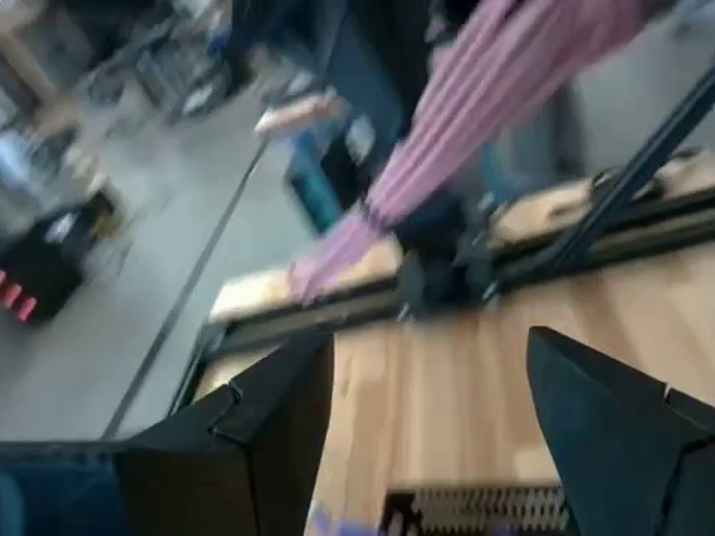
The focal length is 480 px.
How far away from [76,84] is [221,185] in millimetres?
2374

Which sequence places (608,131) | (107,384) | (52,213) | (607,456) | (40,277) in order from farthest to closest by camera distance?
(52,213), (40,277), (107,384), (608,131), (607,456)

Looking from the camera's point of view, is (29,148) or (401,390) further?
(29,148)

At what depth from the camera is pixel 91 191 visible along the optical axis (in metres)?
4.49

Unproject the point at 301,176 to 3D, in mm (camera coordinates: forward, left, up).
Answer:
(1945, 219, 364)

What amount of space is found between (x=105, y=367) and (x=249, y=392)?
2.90 m

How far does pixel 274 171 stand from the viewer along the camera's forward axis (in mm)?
3805

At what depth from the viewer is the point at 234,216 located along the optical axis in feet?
11.33

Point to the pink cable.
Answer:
(507, 75)

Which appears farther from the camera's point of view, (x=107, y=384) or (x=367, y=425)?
(x=107, y=384)

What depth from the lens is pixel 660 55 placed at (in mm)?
2639

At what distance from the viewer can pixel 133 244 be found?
3.80 m

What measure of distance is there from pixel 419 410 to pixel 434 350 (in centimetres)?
8.1

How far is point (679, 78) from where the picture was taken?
2379 millimetres

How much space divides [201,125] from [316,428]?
5732mm

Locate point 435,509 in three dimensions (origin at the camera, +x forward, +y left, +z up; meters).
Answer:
(0.388, -0.064, -0.198)

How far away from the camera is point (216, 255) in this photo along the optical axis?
10.104ft

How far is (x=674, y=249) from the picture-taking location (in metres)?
0.52
